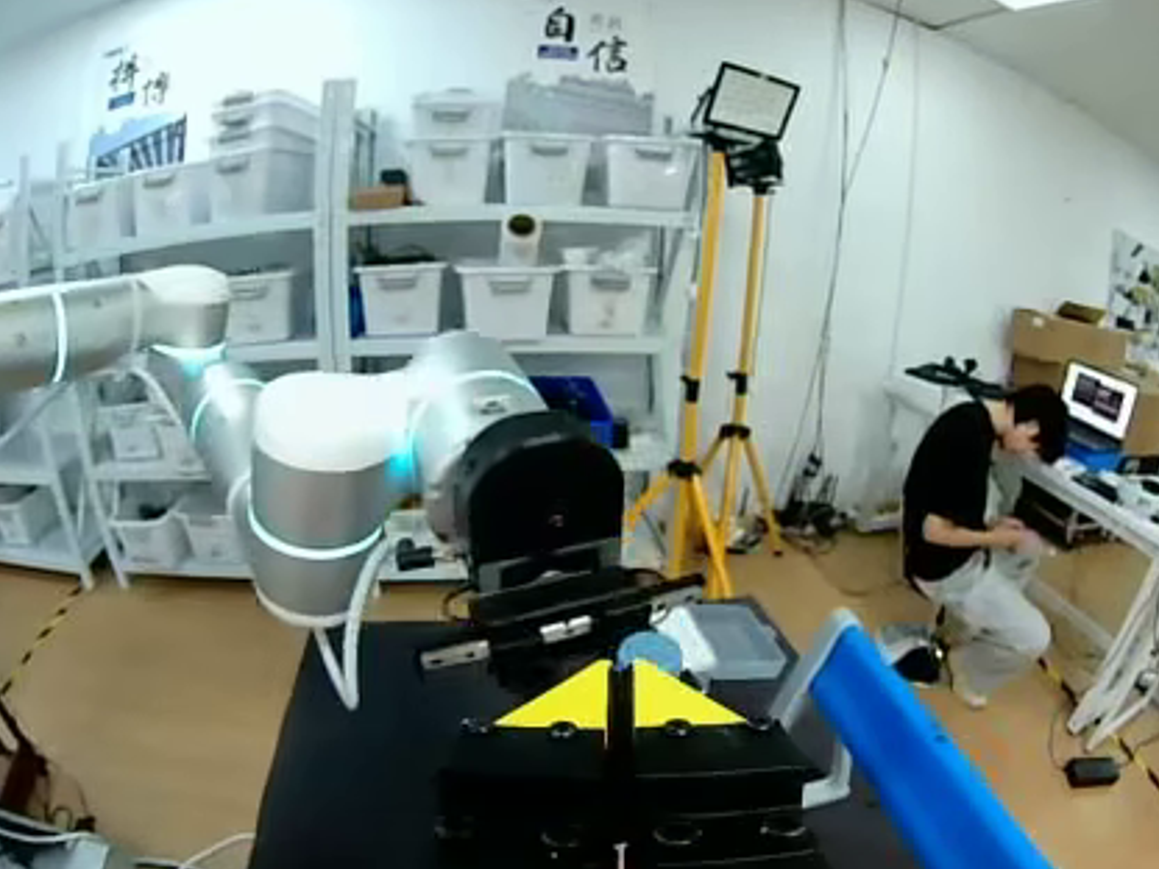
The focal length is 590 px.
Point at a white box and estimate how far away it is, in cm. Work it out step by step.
Position in the image: (505, 296)
Edges: (465, 300), (548, 304)
Span in pixels = √((548 - 465)² + (304 - 300)²) = 83 px
Actual span ≈ 25.2 cm
Depth = focal length · actual span / span in pixels = 590 · 25.2 / 83 = 179.1 cm
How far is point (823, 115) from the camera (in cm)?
222.1
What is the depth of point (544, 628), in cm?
23.7
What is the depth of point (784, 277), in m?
2.447
